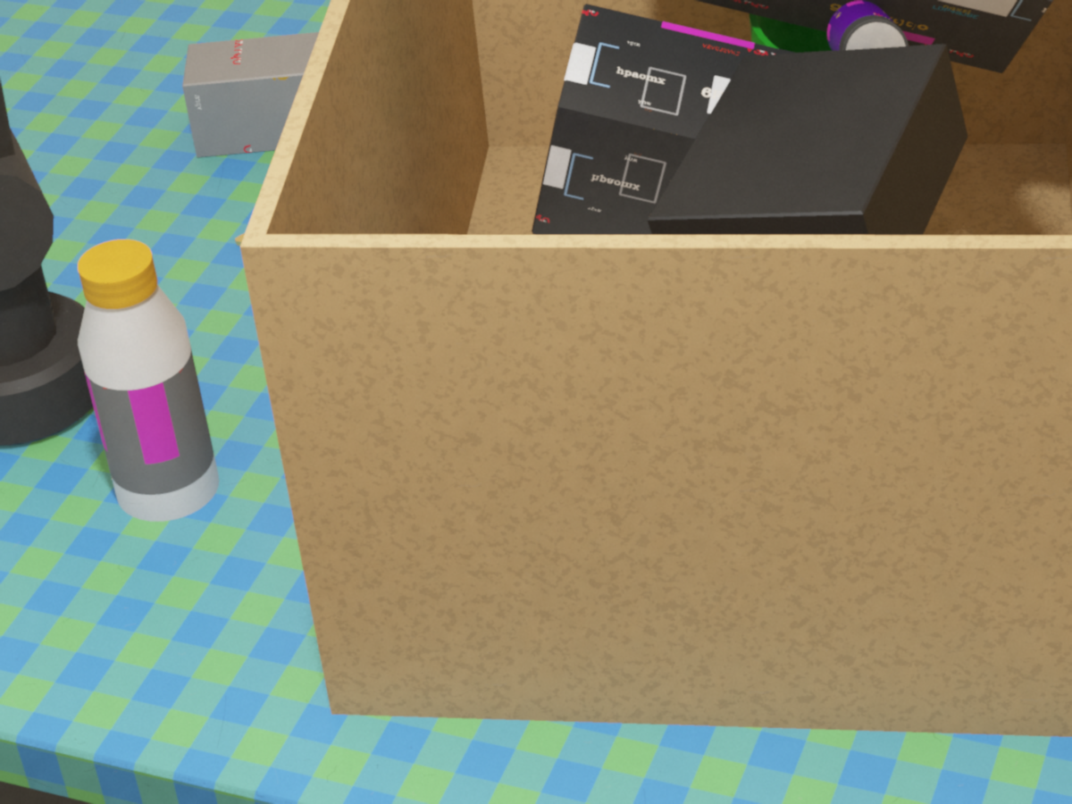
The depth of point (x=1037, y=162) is 1193 mm.
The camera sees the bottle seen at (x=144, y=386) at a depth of 1000 mm.
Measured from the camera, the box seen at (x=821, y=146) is 873 mm away.
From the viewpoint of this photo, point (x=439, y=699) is 934 mm away.
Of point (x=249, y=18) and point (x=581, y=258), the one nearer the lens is point (x=581, y=258).
